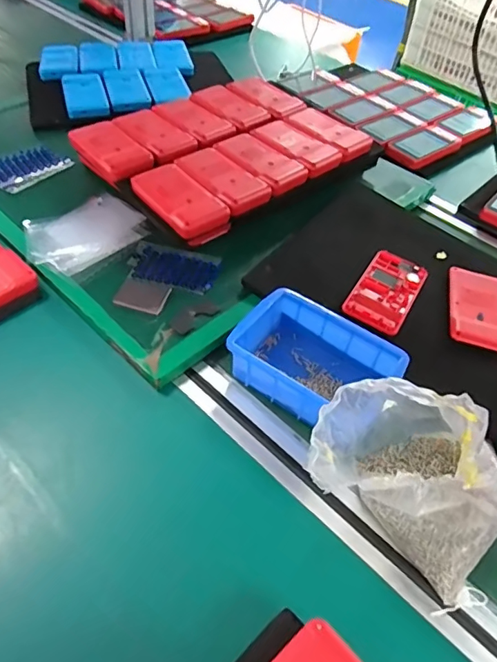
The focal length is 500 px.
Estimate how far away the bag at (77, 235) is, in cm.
57.7
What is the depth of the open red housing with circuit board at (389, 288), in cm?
55.2
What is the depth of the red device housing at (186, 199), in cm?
57.0
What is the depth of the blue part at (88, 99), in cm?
78.9
